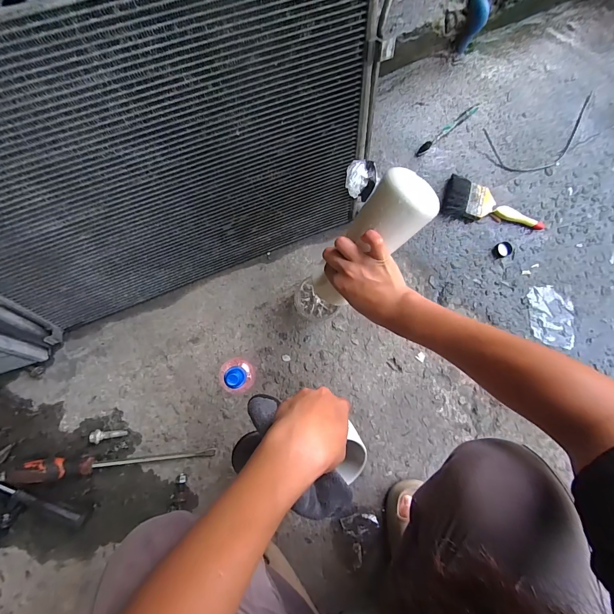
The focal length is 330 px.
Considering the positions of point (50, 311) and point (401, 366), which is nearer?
point (50, 311)

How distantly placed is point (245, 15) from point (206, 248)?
0.305m

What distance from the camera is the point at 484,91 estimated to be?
2.227 feet

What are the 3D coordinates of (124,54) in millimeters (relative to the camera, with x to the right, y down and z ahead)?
(-160, -221, 285)

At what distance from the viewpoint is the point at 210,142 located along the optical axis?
0.383 meters

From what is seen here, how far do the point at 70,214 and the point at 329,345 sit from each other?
42.2cm

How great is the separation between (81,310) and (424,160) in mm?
682

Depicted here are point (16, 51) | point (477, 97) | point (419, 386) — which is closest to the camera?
point (16, 51)

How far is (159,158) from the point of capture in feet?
1.227

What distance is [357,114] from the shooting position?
1.405 feet

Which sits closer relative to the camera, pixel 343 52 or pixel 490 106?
pixel 343 52

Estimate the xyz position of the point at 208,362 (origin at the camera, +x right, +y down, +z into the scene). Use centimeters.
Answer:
(-17.3, 9.8, 56.9)

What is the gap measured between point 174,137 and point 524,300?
665 millimetres

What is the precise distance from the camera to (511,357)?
289 mm

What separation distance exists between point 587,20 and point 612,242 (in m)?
0.511

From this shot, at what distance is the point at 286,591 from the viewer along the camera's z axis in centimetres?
43.8

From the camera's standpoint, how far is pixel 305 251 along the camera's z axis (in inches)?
23.95

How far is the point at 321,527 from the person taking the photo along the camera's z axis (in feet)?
1.814

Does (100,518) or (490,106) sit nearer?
(100,518)

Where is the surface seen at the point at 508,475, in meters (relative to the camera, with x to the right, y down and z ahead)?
(0.162, 0.136, 0.262)

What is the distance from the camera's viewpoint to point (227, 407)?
0.561 metres

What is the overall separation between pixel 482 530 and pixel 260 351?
15.86 inches

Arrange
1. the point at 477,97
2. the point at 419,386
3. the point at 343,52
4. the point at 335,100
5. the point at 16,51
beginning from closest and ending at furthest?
the point at 16,51, the point at 343,52, the point at 335,100, the point at 419,386, the point at 477,97
